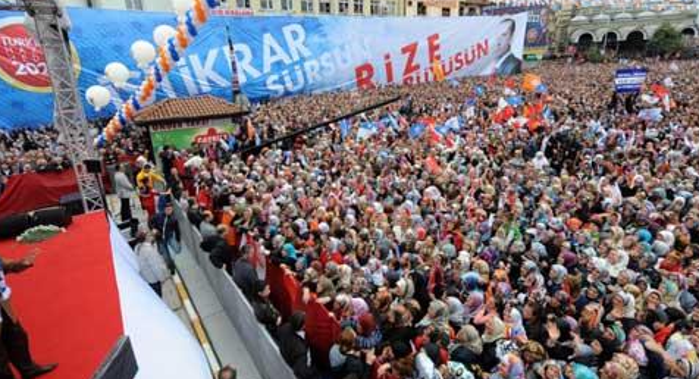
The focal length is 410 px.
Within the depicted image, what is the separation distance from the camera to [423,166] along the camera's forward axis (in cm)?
996

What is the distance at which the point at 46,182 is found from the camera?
9.90 meters

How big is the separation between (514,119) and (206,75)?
14343 mm

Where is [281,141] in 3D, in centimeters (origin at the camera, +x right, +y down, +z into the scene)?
(-230, -158, 1380)

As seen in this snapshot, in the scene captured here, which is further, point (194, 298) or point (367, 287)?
point (194, 298)

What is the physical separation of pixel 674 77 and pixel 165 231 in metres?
27.0

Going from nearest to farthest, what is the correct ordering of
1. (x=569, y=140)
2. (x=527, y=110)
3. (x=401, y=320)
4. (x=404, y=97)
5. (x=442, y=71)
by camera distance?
1. (x=401, y=320)
2. (x=569, y=140)
3. (x=527, y=110)
4. (x=404, y=97)
5. (x=442, y=71)

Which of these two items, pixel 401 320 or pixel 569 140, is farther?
pixel 569 140

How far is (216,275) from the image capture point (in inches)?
261

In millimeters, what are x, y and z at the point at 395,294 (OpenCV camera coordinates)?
(549, 1263, 4952)

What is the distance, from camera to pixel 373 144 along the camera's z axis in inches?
478

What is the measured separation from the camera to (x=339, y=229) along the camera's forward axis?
6470 millimetres

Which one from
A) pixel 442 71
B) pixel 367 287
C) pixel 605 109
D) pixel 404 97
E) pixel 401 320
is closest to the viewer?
pixel 401 320

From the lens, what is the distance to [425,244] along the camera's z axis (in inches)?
232

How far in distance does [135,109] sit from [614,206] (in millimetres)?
12150

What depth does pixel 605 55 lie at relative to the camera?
171ft

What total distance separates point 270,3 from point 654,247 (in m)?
30.3

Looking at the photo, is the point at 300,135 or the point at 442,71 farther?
the point at 442,71

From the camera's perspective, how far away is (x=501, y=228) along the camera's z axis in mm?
6516

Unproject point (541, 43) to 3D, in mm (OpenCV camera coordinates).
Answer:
(18310, -13962, 40869)

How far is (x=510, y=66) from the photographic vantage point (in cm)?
3374

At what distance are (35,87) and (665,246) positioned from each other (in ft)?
66.1

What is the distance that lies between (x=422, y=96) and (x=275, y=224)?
16.5m
